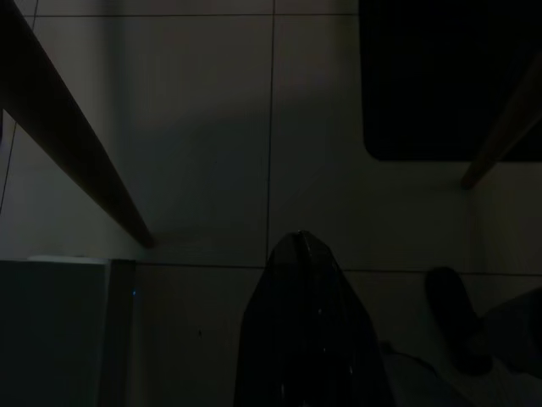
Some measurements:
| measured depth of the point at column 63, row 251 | 66.5 centimetres |
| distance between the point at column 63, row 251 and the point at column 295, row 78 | 59.3 centimetres |
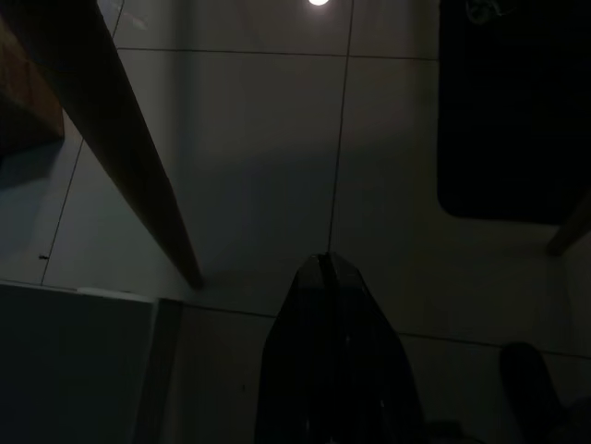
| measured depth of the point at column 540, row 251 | 66.5 centimetres |
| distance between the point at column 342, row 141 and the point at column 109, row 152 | 54.2 centimetres |
